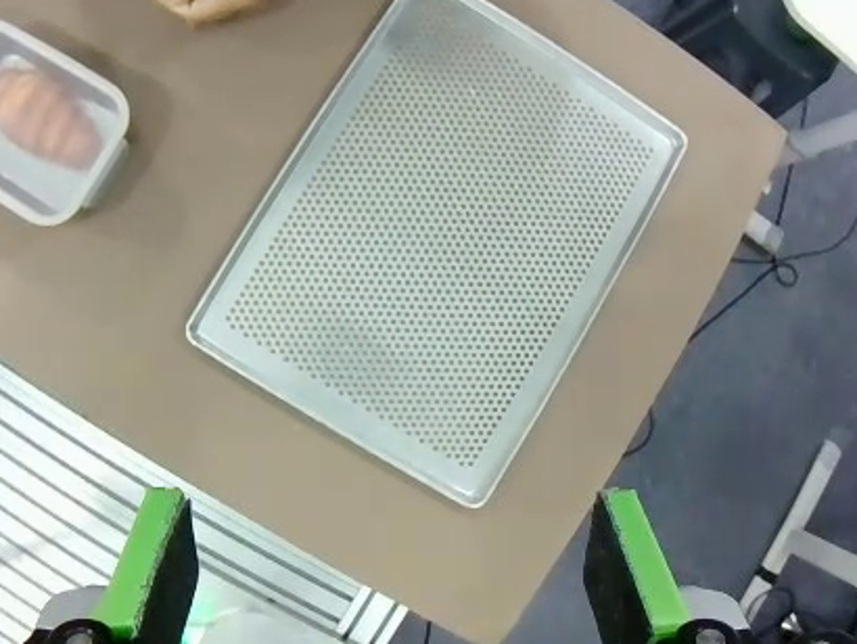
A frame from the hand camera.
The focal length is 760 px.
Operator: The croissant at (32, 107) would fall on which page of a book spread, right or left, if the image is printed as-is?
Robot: Left.
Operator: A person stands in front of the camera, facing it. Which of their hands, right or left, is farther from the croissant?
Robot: Left.
